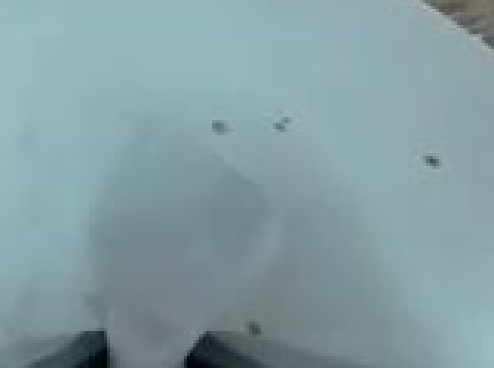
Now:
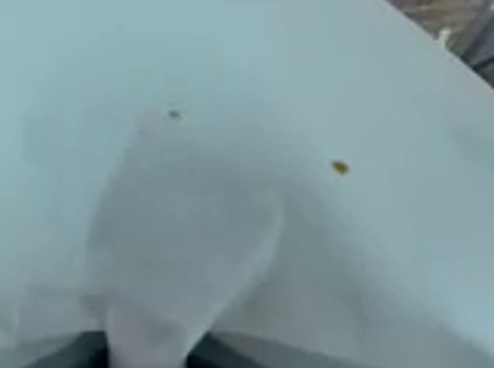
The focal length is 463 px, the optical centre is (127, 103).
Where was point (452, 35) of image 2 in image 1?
[488, 39]
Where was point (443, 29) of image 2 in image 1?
[479, 34]
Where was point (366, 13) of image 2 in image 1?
[420, 24]
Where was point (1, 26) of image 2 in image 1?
[112, 46]
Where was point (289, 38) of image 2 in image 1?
[361, 50]
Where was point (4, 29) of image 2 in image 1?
[116, 48]
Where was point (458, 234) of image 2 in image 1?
out of view
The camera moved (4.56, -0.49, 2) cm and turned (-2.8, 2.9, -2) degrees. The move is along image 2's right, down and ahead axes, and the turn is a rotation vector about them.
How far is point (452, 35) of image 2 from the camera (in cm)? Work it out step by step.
In image 1: (488, 39)
Lens distortion: too large to triangulate
Estimated depth: about 140.5 cm
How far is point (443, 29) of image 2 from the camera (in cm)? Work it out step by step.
In image 1: (479, 34)
Lens distortion: too large to triangulate
Estimated depth: about 129.1 cm
